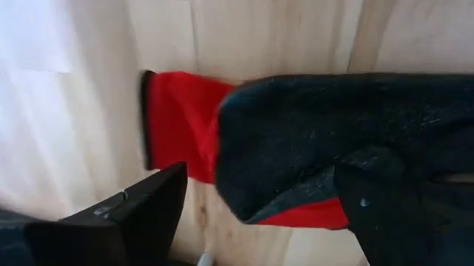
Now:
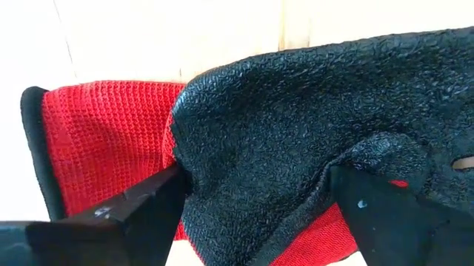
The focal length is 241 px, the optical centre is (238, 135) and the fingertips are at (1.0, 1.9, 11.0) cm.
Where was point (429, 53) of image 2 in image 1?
[406, 90]
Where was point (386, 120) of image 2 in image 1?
[377, 135]
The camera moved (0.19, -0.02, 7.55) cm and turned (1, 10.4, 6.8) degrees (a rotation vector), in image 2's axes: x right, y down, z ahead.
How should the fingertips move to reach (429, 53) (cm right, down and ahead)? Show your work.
Match in image 1: (406, 90)
Lens distortion: small
Without the rotation = (406, 90) rotated by (-1, -10.4, -6.8) degrees = (342, 83)
Shift in x = 342 - 429 = -87 px
Pixels from centre = 342 - 238 = 104 px
Depth = (focal length * move right - pixels from centre * move ahead) / shift = (241 * 0.19 - 104 * 7.55) / (-87) = (45.79 - 785.2) / (-87) = -739.41 / (-87) = 8.5 cm
Right of the camera = (x - centre x) * depth / focal length = (429 - 238) * 8.5 / 241 = 6.7 cm
Down from the camera = (y - centre y) * depth / focal length = (53 - 135) * 8.5 / 241 = -2.9 cm
From the fingertips = (right, down, depth) - fingertips = (6.7, -2.9, 8.5) - (1.0, 1.9, 11.0) = (5.7, -4.8, -2.5) cm
If I closed now, would that point be between the fingertips? no
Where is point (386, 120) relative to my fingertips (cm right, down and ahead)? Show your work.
Match in image 1: (377, 135)
Lens distortion: small
Without the rotation = (377, 135) rotated by (-1, -10.4, -6.8) degrees = (323, 126)
Shift in x = 323 - 386 = -63 px
Pixels from centre = 323 - 238 = 85 px
Depth = (focal length * move right - pixels from centre * move ahead) / shift = (241 * 0.19 - 85 * 7.55) / (-63) = (45.79 - 641.75) / (-63) = -595.96 / (-63) = 9.5 cm
Right of the camera = (x - centre x) * depth / focal length = (386 - 238) * 9.5 / 241 = 5.8 cm
Down from the camera = (y - centre y) * depth / focal length = (120 - 135) * 9.5 / 241 = -0.6 cm
From the fingertips = (right, down, depth) - fingertips = (5.8, -0.6, 9.5) - (1.0, 1.9, 11.0) = (4.8, -2.5, -1.5) cm
If I closed now, would that point be between the fingertips? no
